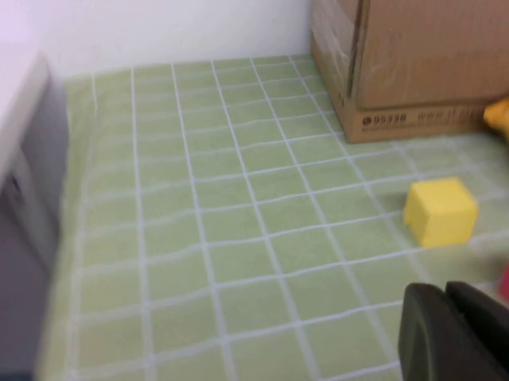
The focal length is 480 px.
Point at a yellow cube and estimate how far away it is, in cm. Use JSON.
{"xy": [440, 210], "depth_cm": 34.8}
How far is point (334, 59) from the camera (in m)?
0.488
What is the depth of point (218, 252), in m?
0.377
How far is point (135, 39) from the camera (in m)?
0.624
